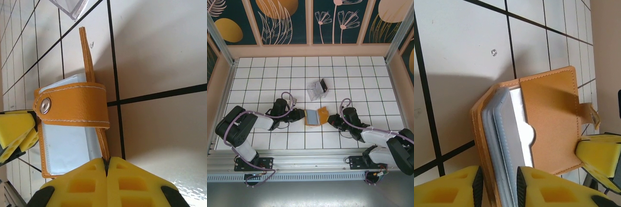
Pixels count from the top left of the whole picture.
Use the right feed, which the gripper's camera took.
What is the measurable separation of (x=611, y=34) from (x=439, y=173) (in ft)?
2.19

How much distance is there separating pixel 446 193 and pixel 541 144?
0.12 meters

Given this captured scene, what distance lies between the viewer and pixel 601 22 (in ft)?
2.06

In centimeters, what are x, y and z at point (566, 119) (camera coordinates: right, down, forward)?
(4.7, 1.5, 18.9)

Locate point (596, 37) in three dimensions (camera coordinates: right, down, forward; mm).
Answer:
(251, -211, 639)

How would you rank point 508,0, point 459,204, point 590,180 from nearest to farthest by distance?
point 459,204 < point 508,0 < point 590,180

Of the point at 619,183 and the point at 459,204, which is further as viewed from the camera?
the point at 619,183

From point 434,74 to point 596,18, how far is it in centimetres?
65.4

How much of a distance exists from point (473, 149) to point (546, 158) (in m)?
0.08

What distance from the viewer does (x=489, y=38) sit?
15.2 cm

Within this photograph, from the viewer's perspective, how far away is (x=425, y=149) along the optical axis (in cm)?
9.8

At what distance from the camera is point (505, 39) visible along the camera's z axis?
0.17 m

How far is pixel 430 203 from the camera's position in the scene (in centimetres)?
6.1

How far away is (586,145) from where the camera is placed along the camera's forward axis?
197 mm

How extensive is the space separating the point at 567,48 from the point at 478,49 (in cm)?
24.8

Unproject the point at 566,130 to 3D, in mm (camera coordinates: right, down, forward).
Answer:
(48, 27, 192)

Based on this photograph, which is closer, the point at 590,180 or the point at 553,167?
the point at 553,167

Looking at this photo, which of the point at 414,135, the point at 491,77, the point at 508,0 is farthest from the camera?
the point at 508,0

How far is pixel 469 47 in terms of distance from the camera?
0.13 metres

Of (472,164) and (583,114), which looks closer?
(472,164)

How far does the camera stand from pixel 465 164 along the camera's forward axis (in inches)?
4.87

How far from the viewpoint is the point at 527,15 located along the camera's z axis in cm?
21.4

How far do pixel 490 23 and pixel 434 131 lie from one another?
0.322 ft
